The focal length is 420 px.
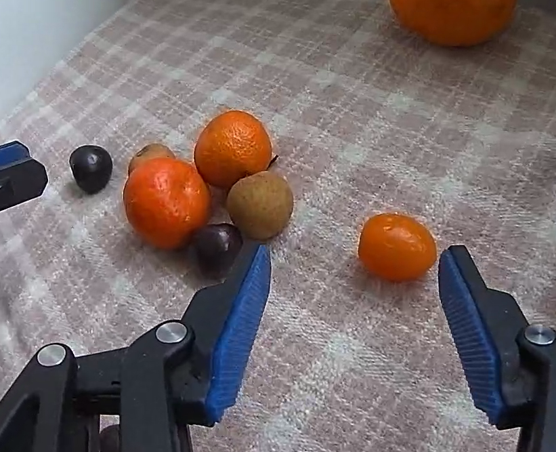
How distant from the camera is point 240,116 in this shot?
0.188m

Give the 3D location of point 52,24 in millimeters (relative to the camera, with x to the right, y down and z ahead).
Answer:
(-221, -172, 318)

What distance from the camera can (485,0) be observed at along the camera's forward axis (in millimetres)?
167

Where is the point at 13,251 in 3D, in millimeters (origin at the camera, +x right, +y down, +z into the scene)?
(-166, 24, 224)

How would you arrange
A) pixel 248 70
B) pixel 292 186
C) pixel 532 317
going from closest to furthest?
pixel 532 317, pixel 292 186, pixel 248 70

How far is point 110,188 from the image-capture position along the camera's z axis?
22.6 centimetres

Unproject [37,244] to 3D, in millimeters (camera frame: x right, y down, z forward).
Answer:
(-144, 18, 221)

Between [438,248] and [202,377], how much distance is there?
0.113 m

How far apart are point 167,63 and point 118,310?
0.597 ft

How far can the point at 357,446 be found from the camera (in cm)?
12.7

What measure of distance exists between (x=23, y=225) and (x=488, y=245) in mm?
260

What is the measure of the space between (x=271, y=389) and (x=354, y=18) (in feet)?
0.731

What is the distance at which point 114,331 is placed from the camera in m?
0.177

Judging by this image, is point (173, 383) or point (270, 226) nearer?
point (173, 383)

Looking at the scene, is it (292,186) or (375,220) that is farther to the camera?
(292,186)

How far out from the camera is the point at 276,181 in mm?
172

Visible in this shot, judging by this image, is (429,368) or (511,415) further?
(429,368)

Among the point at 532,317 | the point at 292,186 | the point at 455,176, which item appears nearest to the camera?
the point at 532,317

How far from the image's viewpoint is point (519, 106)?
0.573 feet

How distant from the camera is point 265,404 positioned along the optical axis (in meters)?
0.144

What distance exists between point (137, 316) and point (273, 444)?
0.267ft

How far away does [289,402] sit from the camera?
0.141m
